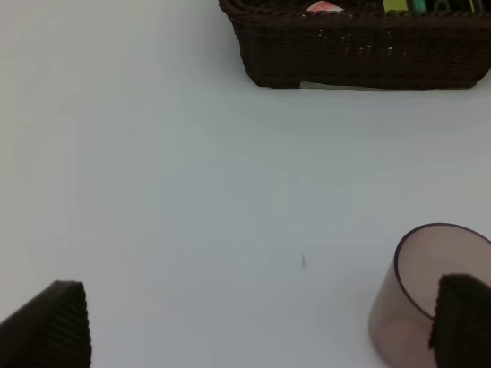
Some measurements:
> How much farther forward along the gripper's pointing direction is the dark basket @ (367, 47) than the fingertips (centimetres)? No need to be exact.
roughly 39 centimeters
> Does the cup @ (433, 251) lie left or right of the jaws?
right
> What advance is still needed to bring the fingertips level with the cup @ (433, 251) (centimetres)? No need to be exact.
roughly 19 centimeters
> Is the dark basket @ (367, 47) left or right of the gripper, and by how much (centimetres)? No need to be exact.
11 centimeters right
